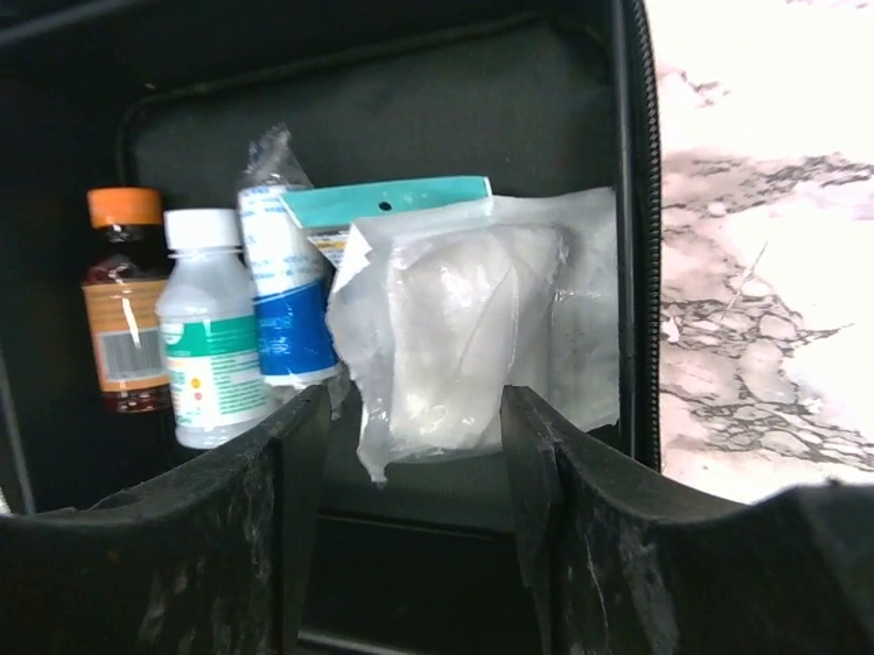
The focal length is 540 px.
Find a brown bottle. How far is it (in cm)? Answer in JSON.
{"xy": [123, 285], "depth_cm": 23.1}
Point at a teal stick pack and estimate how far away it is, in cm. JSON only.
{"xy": [322, 212], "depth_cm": 20.3}
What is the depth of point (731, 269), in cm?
19.4
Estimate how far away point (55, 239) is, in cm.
23.6
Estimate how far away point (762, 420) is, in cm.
20.0
